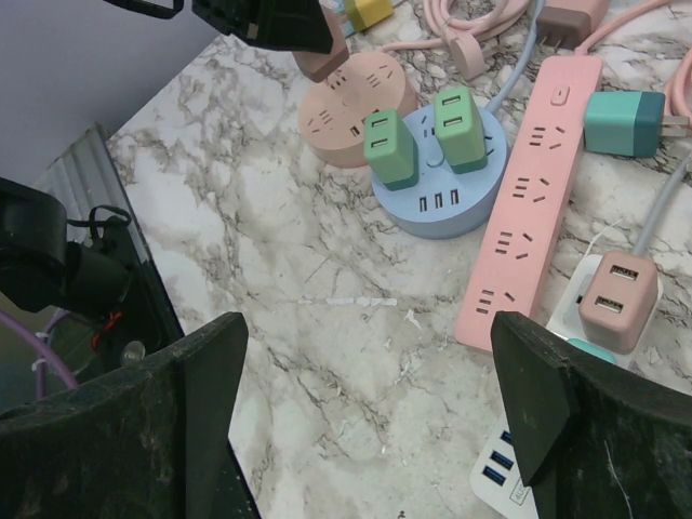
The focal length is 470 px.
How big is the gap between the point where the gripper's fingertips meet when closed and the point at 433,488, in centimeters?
19.7

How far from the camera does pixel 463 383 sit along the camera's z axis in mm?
308

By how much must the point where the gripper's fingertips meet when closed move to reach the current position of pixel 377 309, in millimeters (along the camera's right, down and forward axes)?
(17, 19, 212)

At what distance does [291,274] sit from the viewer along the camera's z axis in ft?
1.362

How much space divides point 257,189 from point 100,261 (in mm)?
163

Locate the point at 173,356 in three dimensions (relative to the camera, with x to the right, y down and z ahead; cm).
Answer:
(-3.7, 2.1, 10.6)

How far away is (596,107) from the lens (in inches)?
11.61

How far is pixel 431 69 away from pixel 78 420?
0.427 m

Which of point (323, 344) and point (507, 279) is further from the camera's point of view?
point (323, 344)

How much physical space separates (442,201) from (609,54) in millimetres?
182

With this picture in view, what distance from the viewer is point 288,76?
52.5 centimetres

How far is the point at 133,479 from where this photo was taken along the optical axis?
8.4 centimetres

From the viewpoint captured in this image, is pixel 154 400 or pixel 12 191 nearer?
pixel 154 400

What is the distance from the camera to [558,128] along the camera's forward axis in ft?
1.034

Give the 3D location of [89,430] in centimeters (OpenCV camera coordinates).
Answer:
(-3.8, 2.5, 7.2)

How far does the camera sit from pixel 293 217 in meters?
0.438

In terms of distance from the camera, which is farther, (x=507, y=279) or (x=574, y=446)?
(x=507, y=279)

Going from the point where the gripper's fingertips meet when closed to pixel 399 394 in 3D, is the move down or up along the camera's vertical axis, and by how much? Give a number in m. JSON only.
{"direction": "down", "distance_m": 0.075}

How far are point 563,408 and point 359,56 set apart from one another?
0.414m

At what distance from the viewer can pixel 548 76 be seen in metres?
0.335

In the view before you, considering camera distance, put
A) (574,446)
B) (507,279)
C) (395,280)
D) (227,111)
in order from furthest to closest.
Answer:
1. (227,111)
2. (395,280)
3. (507,279)
4. (574,446)

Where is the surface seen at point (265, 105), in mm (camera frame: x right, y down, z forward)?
(-86, -168, 522)

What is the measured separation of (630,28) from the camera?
1.143ft

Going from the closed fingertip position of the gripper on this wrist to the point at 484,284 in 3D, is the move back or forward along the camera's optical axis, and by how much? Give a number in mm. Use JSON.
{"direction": "forward", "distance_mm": 149}

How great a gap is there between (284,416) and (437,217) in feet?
0.624

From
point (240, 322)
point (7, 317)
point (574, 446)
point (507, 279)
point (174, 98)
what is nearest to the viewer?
point (574, 446)

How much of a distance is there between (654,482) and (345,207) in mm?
367
